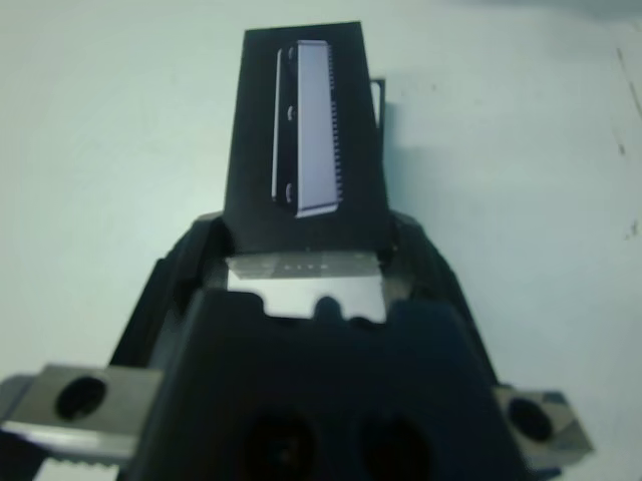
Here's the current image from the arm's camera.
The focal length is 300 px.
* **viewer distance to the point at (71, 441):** 1.7 in
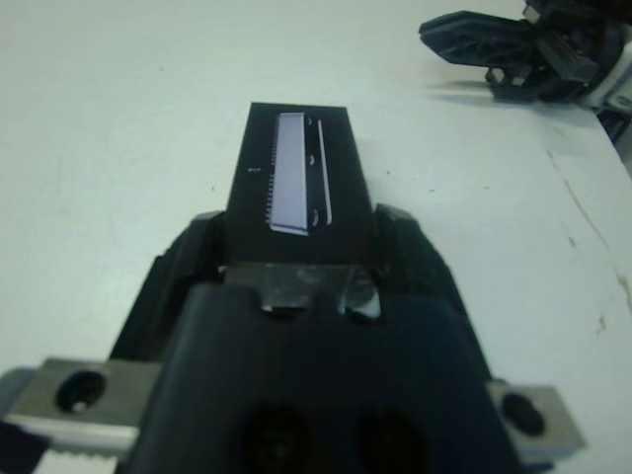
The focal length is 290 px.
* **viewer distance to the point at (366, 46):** 10.9 in
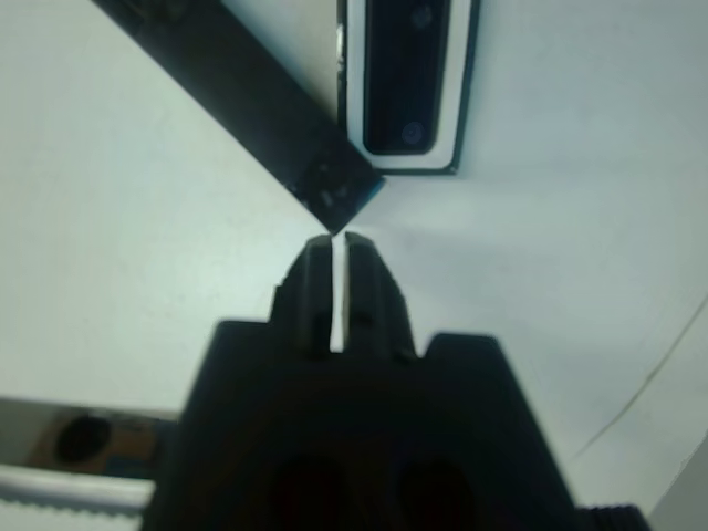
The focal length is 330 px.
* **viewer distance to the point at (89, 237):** 7.6 in
